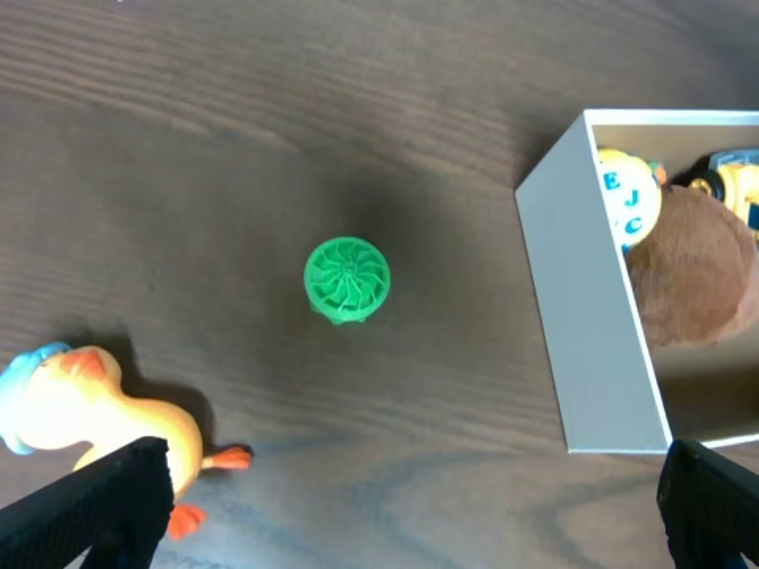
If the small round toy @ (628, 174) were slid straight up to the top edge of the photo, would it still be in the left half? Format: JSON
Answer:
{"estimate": "no"}
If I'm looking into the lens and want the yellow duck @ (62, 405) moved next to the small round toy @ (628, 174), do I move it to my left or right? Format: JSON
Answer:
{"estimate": "left"}
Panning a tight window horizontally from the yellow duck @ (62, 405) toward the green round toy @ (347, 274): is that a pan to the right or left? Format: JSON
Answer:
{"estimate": "right"}
